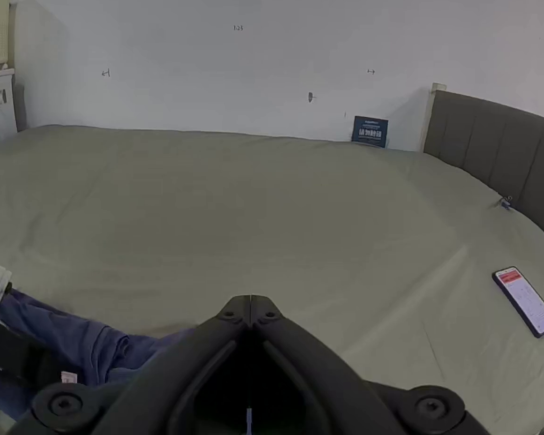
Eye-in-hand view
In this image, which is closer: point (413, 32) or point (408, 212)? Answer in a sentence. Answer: Between point (413, 32) and point (408, 212), the one closer to the camera is point (408, 212).
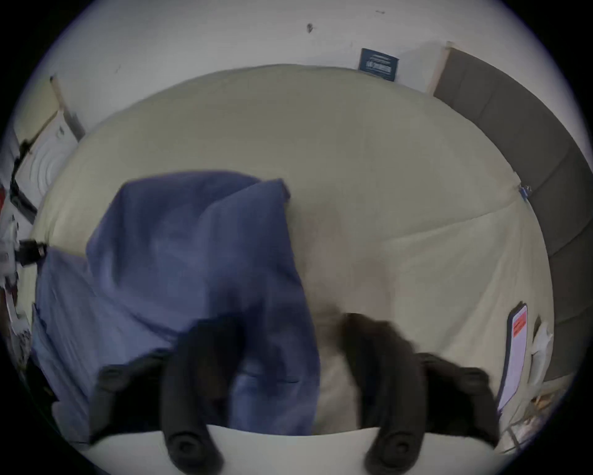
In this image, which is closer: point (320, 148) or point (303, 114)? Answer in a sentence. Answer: Between point (320, 148) and point (303, 114), the one closer to the camera is point (320, 148).
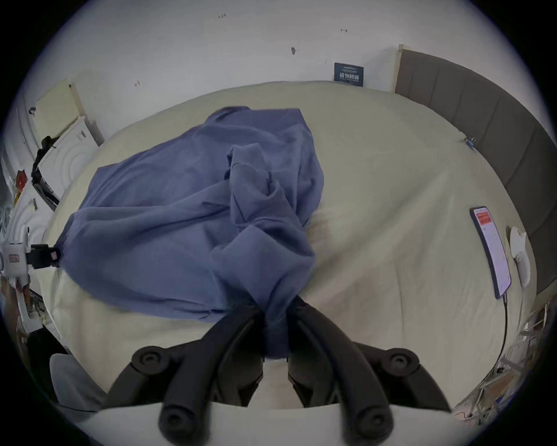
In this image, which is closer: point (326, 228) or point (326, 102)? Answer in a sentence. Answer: Between point (326, 228) and point (326, 102), the one closer to the camera is point (326, 228).
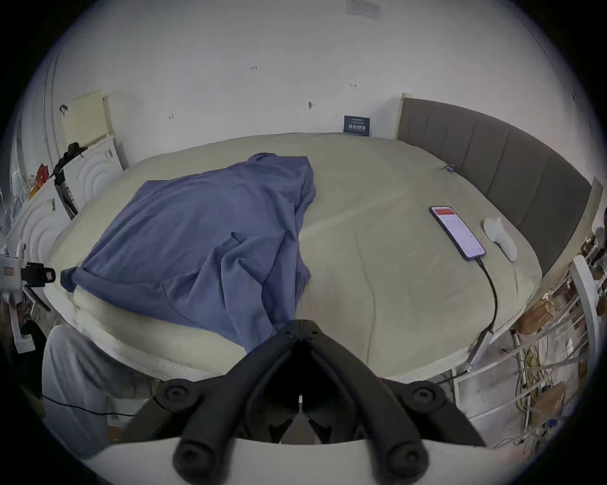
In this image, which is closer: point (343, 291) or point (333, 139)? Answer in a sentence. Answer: Between point (343, 291) and point (333, 139), the one closer to the camera is point (343, 291).
